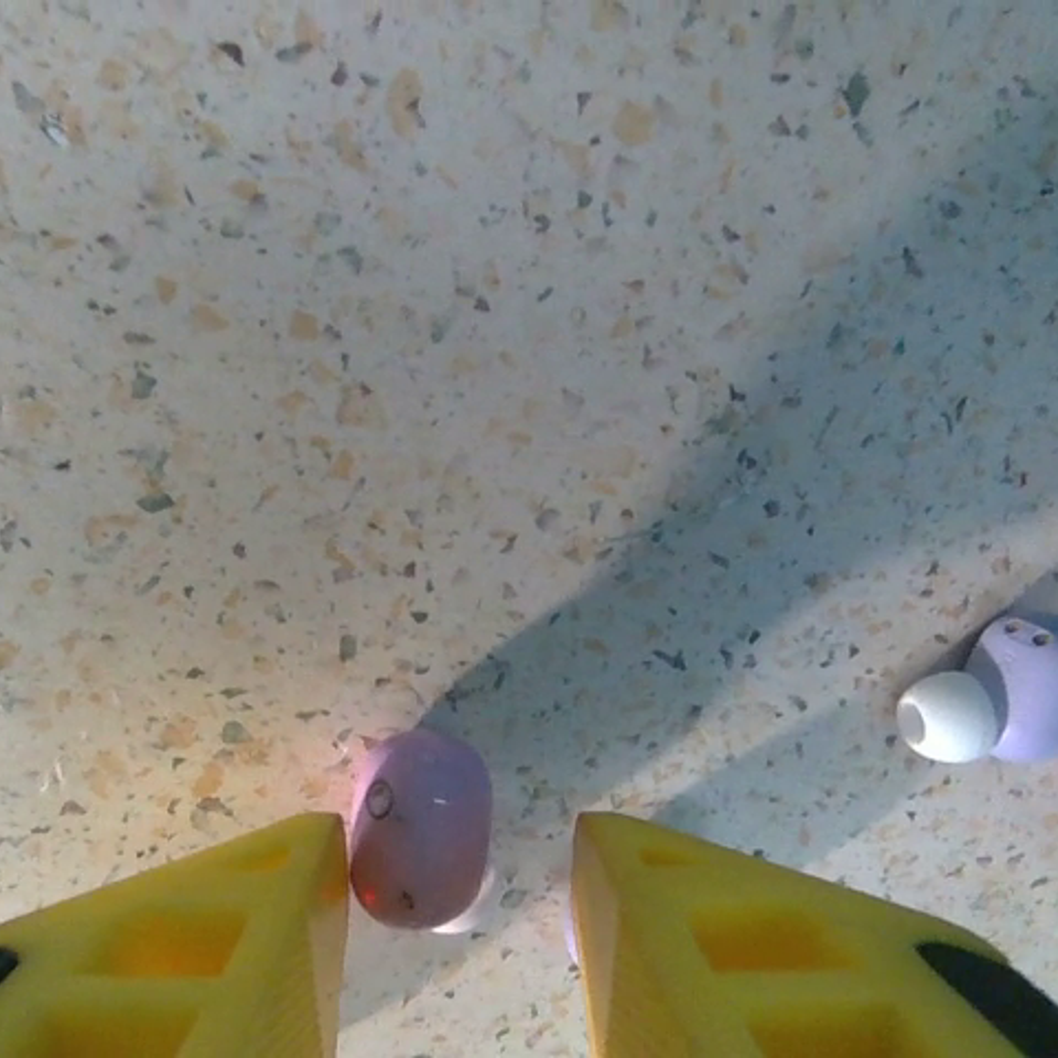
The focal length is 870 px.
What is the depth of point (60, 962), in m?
0.06
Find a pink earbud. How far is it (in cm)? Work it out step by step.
Pixel: (417, 829)
Opposite edges: (420, 726), (420, 929)
Size in pixels = 929 − 726 = 203 px
Real size ≈ 2.2 cm
Depth = focal length × real size ÷ size in pixels = 870 × 2.2 ÷ 203 = 9.4 cm
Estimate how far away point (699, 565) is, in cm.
10.7
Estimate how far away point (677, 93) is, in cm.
8.9
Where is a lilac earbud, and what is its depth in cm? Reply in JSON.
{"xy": [1010, 691], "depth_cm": 11.5}
